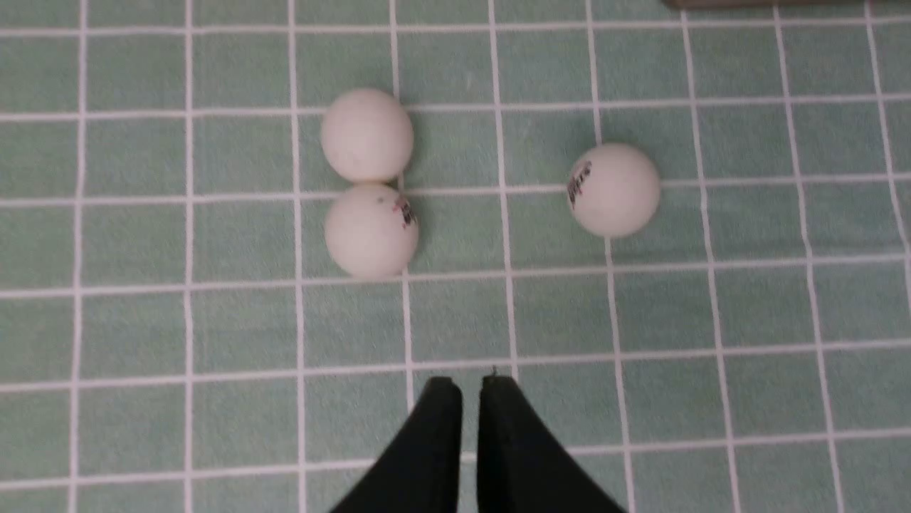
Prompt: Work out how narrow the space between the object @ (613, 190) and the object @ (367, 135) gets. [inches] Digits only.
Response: 2.7

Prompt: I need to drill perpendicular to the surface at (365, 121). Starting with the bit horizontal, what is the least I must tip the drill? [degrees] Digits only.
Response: 86

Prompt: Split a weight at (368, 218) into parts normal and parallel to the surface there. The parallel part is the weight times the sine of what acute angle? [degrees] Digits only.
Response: 7

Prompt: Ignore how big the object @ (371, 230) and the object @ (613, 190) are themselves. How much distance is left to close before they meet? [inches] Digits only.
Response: 2.6

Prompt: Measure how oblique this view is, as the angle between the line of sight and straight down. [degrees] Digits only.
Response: 10

